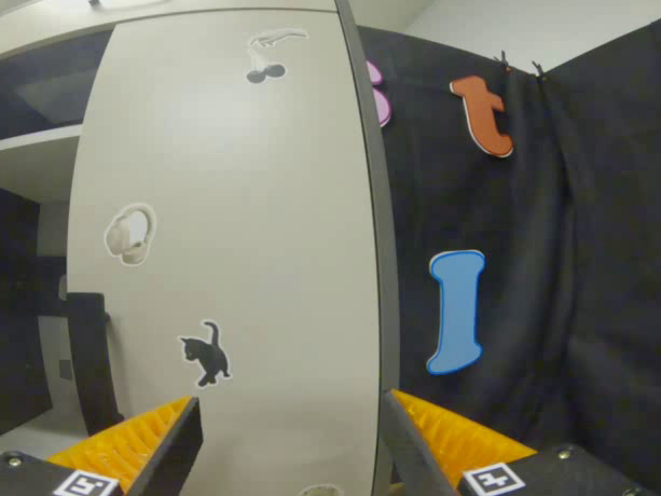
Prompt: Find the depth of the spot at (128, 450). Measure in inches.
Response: I'd estimate 3.3 in.

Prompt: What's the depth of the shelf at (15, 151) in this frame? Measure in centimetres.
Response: It's 26.2 cm away.

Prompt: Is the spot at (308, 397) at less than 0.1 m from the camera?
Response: No.

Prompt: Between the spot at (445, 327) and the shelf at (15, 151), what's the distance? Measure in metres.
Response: 0.825 m

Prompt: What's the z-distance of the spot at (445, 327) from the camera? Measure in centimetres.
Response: Roughly 71.1 cm from the viewpoint.

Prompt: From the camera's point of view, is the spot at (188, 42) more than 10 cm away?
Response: Yes.

